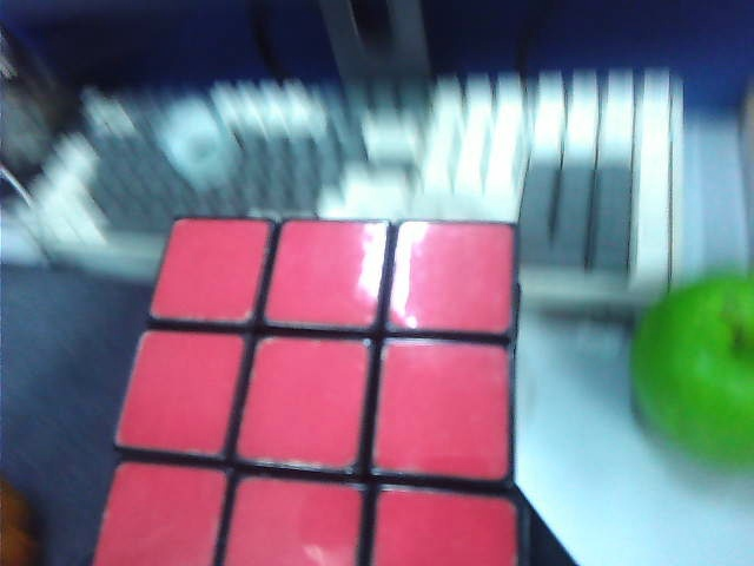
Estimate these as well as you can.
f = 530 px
**Question:** What width must the gripper clear to close on the cube seen at (x=443, y=425)?
**Answer:** 1.7 centimetres

**Question:** Estimate depth: the cube seen at (x=443, y=425).
**Answer:** 6.8 centimetres

